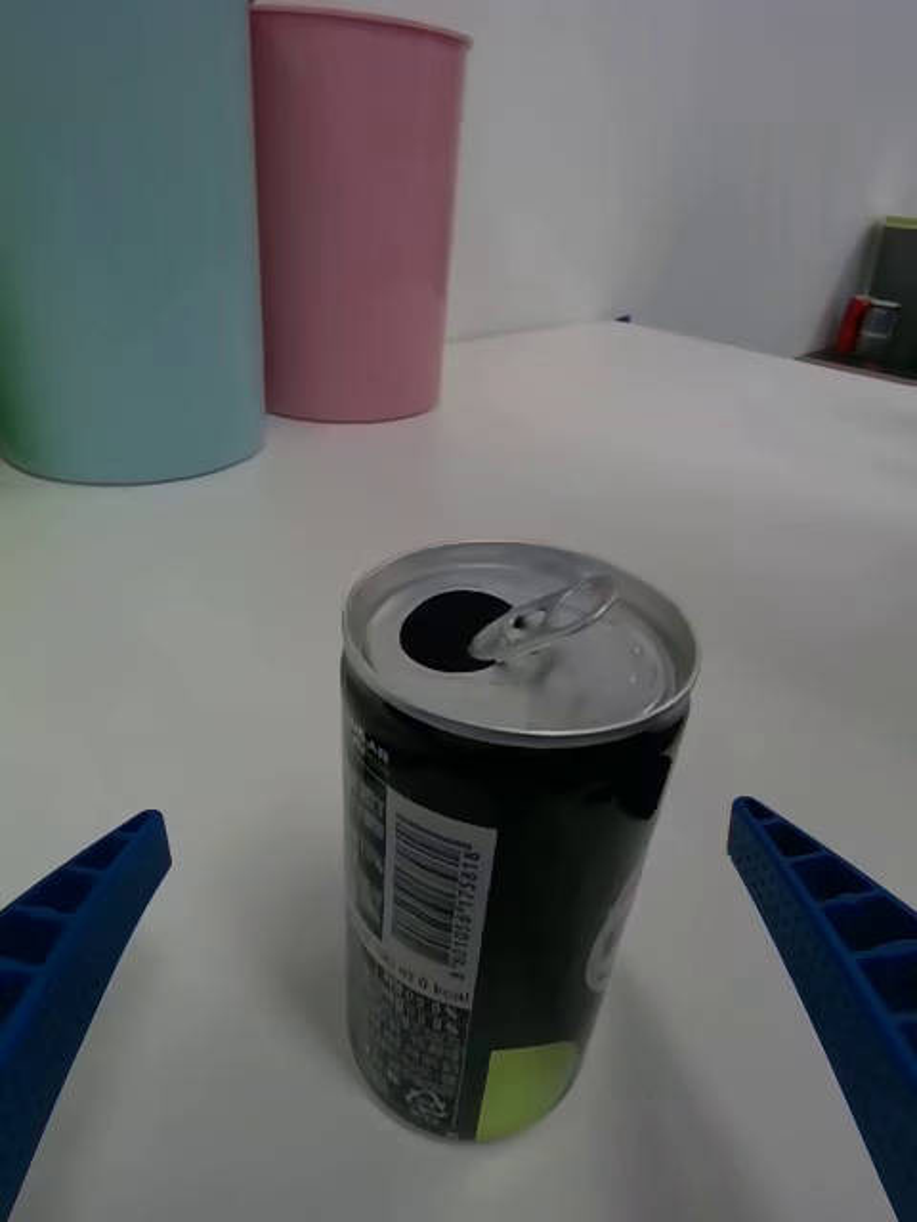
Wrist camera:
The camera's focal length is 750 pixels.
The span of the can from edge to edge is 47 mm.
The distance from the camera to the can is 97 mm.
Measured along its longest side, the can is about 112 mm.
